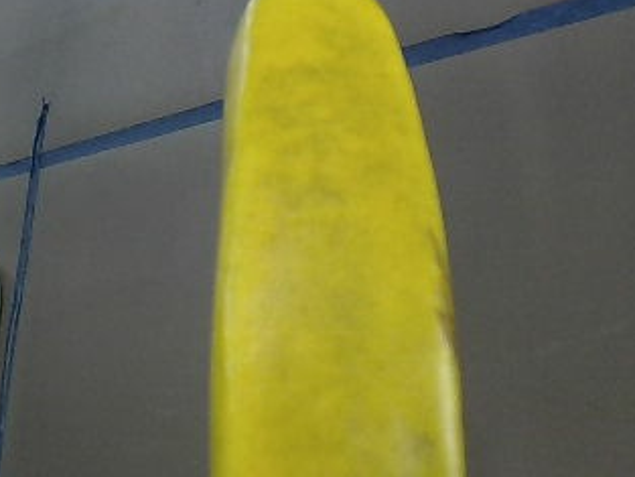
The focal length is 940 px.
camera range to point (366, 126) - 12.3 centimeters
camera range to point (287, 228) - 11.5 centimeters
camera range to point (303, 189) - 11.7 centimeters
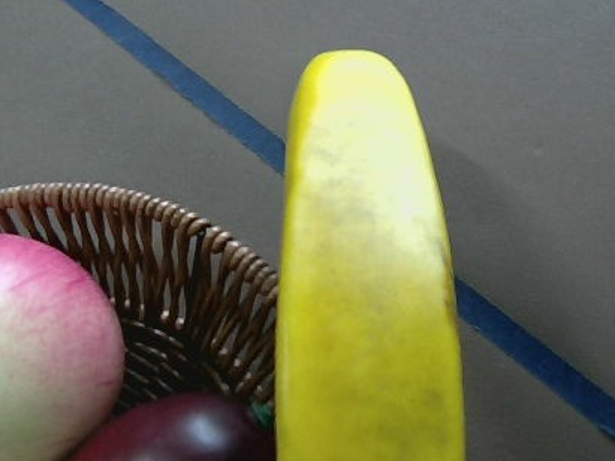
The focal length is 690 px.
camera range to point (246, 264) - 21.2 centimeters
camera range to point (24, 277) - 19.2 centimeters
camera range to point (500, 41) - 25.3 centimeters
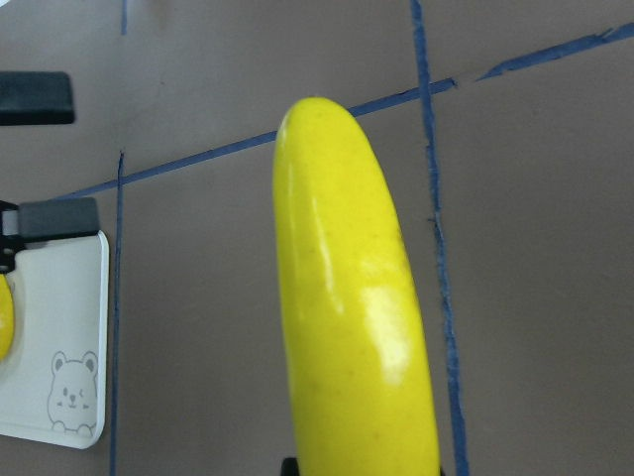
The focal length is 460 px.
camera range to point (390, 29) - 41.0 centimeters
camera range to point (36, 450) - 60.7 centimeters
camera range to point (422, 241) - 37.1 centimeters
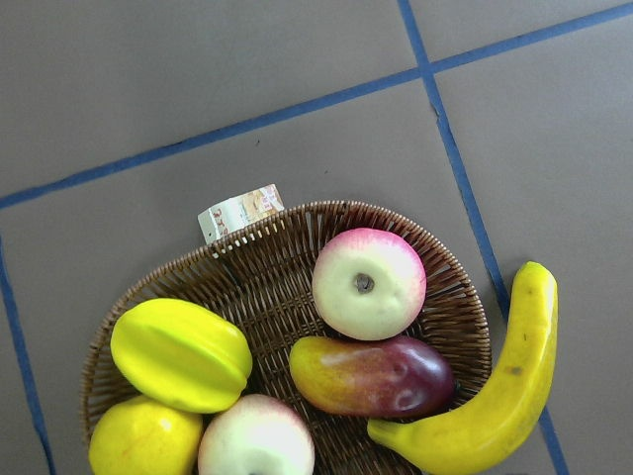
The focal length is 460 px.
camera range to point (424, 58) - 40.4 centimeters
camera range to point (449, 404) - 33.1 centimeters
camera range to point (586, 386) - 37.7 centimeters
